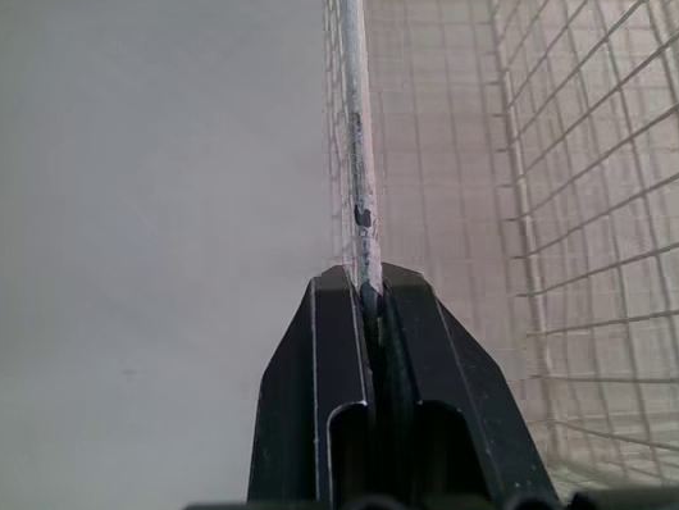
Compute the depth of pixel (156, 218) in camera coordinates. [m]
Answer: 0.205
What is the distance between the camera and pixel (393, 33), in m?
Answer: 0.229
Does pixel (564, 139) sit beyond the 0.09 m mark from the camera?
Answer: Yes
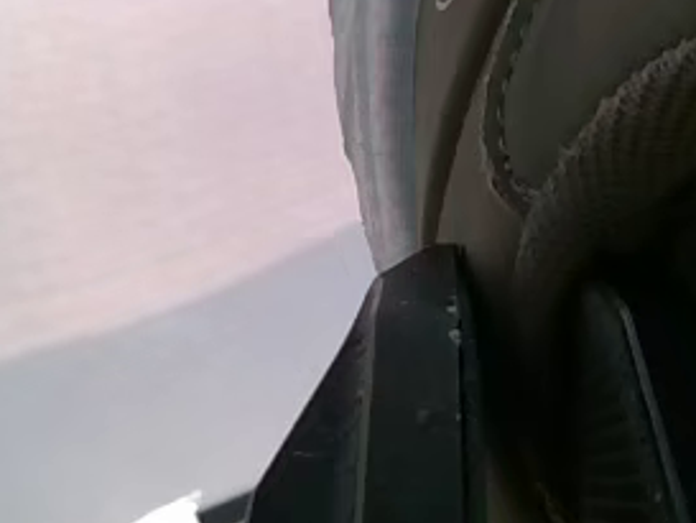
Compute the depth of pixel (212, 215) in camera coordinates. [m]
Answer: 0.583
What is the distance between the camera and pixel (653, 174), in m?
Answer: 0.071
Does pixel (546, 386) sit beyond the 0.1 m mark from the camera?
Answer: No
